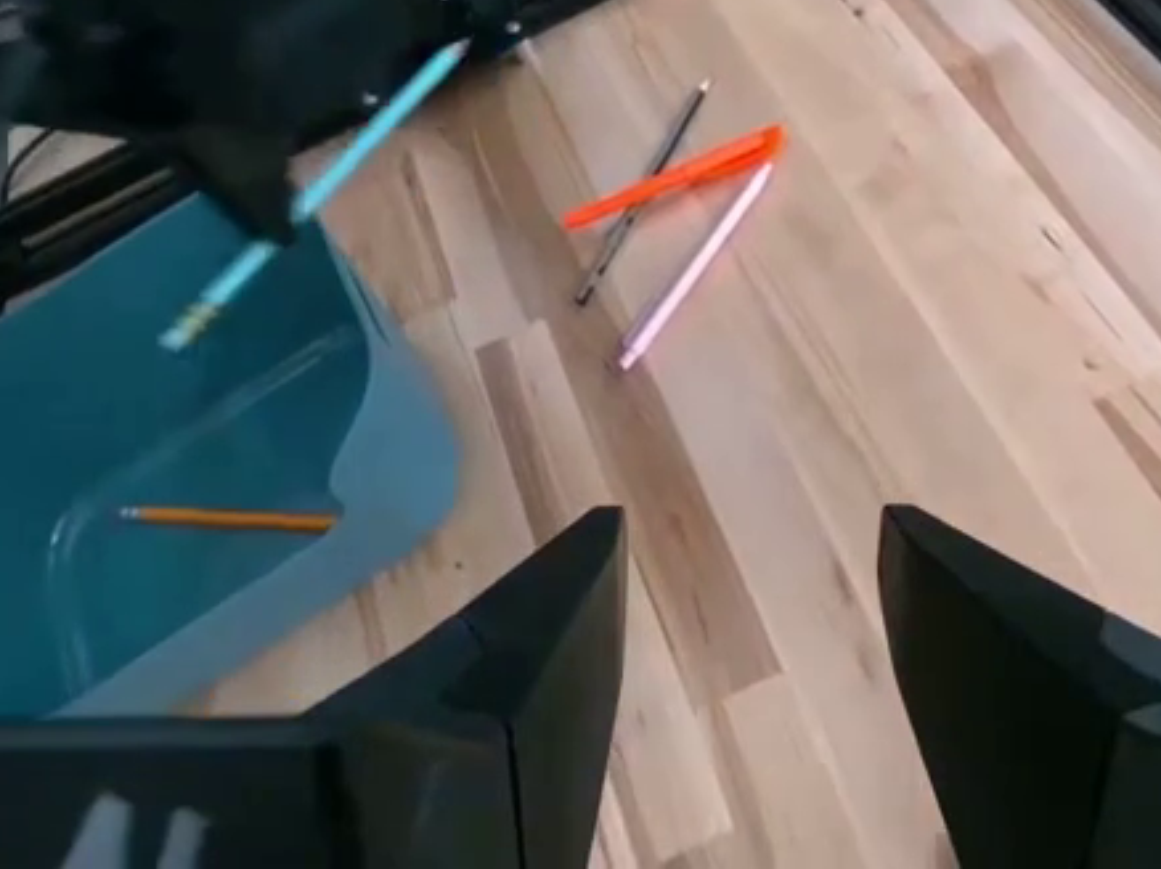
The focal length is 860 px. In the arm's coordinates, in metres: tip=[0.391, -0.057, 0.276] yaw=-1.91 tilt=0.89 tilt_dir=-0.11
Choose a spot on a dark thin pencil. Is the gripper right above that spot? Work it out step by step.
Dark thin pencil: at (616, 234)
Going straight down, the gripper lands at: (889, 762)
Gap right in the picture ≈ -0.123 m
Gap up in the picture ≈ 0.283 m
Picture right, in the arm's axes = (cos(yaw), sin(yaw)) = (cos(-1.91), sin(-1.91)) = (-0.333, -0.943)
Picture up, in the arm's axes = (-sin(yaw), cos(yaw)) = (0.943, -0.333)
Move = gap right × picture right + gap up × picture up = -0.123 × (-0.333, -0.943) + 0.283 × (0.943, -0.333) = (0.308, 0.022) m
Target = tip + move = (0.391, -0.057) + (0.308, 0.022) = (0.699, -0.035) m
Length of the move = √(0.308² + 0.022²) = 0.309 m
Lined up (within 0.02 m)? 0.309 ≥ 0.02, so no
